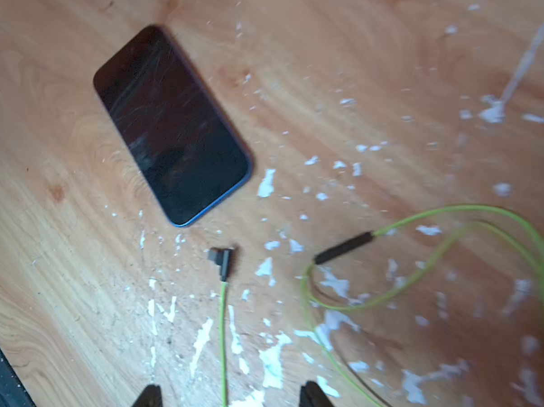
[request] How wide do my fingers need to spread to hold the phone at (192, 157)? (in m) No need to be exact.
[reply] 0.07 m
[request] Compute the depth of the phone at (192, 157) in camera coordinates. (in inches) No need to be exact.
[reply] 9 in
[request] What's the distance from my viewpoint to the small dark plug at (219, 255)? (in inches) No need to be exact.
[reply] 8 in
